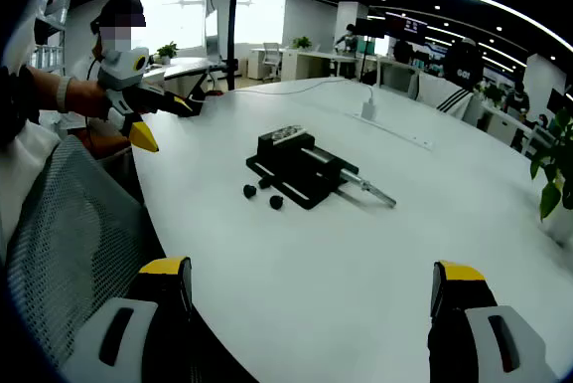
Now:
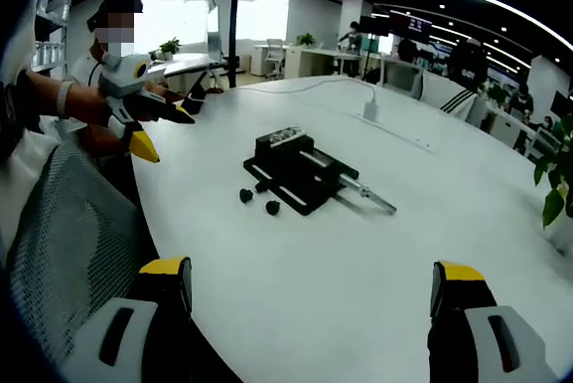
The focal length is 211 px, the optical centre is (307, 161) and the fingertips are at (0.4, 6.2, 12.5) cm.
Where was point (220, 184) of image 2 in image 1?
[224, 181]
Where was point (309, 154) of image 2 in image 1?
[310, 151]
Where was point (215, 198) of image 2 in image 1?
[219, 195]
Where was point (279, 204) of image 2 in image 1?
[282, 198]
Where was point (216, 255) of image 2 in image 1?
[219, 251]
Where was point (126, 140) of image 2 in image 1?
[126, 131]
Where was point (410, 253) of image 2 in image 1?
[412, 245]
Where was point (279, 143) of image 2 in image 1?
[281, 141]
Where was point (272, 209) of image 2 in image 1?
[276, 204]
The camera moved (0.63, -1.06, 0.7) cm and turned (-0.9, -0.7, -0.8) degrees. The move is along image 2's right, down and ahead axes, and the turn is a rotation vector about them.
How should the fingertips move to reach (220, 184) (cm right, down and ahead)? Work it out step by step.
Match in image 1: (224, 181)
Lens distortion: small
Corrected for the turn = (224, 181) rotated by (0.9, 0.7, 0.8) degrees = (227, 176)
Shift in y = 176 - 184 = -8 px, too small to triangulate
Depth ~ 30.4 cm
Right of the camera ~ -13.3 cm
Down from the camera ~ 3.5 cm
Offset = (right, down, depth) - fingertips = (-13.3, 3.5, 30.4) - (0.4, 6.2, 12.5) = (-13.7, -2.7, 17.9) cm
Is that point where the fingertips would close? no
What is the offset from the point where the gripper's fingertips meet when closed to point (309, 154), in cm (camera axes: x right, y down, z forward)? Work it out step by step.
Match in image 1: (310, 151)
Lens distortion: small
Corrected for the turn = (310, 151) rotated by (0.9, 0.7, 0.8) degrees = (313, 148)
Shift in y = 148 - 154 = -6 px, too small to triangulate
Depth ~ 32.5 cm
Right of the camera = (x - centre x) * depth / focal length = (309 - 307) * 32.5 / 211 = 0.3 cm
Down from the camera = (y - centre y) * depth / focal length = (154 - 161) * 32.5 / 211 = -1.1 cm
Offset = (right, down, depth) - fingertips = (0.3, -1.1, 32.5) - (0.4, 6.2, 12.5) = (-0.1, -7.3, 20.0) cm
Is that point where the fingertips would close? no
